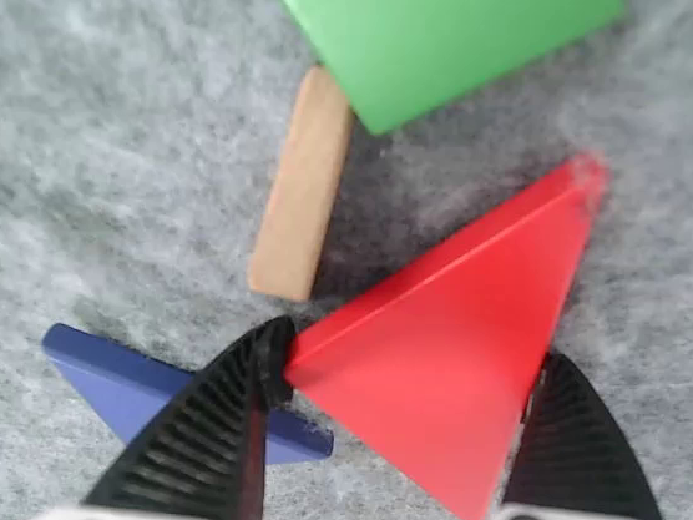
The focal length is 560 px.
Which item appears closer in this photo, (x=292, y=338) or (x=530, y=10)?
(x=530, y=10)

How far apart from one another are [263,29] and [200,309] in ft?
0.194

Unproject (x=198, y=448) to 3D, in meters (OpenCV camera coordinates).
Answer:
(-0.023, 0.030, 0.091)

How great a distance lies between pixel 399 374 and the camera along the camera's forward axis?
0.358 feet

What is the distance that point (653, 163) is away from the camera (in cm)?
8.1

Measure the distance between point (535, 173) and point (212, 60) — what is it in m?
0.051

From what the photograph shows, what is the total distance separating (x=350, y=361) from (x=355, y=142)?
43 mm

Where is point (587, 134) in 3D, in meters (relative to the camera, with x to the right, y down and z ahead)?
(0.035, -0.018, 0.080)

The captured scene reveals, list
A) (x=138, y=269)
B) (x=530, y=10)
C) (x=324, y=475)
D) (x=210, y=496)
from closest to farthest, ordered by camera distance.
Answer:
(x=530, y=10), (x=210, y=496), (x=138, y=269), (x=324, y=475)

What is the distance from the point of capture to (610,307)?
0.099 m

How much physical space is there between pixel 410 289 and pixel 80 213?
62 mm

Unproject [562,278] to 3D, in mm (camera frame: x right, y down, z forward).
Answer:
(35, 3, 90)

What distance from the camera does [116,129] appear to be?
0.093 m

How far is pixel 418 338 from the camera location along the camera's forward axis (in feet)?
0.335

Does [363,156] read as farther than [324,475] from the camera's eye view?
No

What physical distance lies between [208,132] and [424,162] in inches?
1.37

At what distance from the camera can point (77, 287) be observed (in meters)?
0.118

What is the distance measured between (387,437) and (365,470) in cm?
2.9

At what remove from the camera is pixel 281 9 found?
7.7 cm

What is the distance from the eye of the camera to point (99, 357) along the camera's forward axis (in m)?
0.123

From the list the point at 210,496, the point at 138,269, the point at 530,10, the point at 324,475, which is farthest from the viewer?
the point at 324,475

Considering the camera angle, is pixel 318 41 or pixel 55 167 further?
pixel 55 167

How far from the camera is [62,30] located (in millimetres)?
84
